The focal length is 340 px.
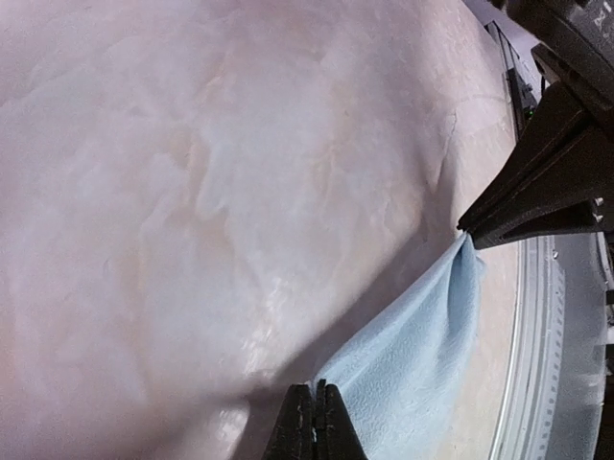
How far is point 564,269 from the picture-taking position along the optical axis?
0.288m

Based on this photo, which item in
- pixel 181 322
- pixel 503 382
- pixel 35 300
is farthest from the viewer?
pixel 503 382

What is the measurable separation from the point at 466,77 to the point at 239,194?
23.1cm

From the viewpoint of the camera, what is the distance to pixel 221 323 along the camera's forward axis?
92 mm

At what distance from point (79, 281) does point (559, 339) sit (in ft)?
1.184

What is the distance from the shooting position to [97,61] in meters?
0.083

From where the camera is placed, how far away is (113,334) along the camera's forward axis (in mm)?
74

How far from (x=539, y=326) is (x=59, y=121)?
1.039ft

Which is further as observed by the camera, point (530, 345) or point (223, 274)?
point (530, 345)

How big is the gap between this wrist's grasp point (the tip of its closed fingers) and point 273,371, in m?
0.014

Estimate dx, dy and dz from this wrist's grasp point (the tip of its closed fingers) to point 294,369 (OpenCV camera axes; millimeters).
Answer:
(-6, -7, 7)

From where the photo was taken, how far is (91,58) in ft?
0.270

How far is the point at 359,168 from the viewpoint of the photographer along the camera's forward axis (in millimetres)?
136

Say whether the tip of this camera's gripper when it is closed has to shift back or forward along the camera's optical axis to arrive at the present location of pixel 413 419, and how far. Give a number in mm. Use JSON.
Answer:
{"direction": "forward", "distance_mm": 26}

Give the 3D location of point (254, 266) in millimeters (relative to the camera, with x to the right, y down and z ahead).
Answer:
(-16, 11, 101)

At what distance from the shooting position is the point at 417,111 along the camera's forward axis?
175 millimetres

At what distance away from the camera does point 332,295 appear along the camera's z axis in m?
0.116

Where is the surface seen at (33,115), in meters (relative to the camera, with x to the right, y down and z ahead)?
(-0.078, -0.033, 0.070)

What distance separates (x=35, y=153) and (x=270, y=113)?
80mm

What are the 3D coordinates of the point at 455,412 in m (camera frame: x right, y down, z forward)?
(0.074, 0.092, 0.143)

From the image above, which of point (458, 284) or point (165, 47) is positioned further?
point (458, 284)

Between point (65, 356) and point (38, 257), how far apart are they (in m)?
0.026

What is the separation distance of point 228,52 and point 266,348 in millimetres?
104

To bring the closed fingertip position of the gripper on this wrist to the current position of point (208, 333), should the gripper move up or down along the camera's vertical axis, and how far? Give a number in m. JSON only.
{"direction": "up", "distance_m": 0.022}

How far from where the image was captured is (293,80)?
0.415ft

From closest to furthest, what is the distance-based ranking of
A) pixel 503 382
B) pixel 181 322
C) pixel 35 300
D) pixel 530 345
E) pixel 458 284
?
pixel 35 300 → pixel 181 322 → pixel 458 284 → pixel 503 382 → pixel 530 345

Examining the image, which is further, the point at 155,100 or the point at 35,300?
the point at 155,100
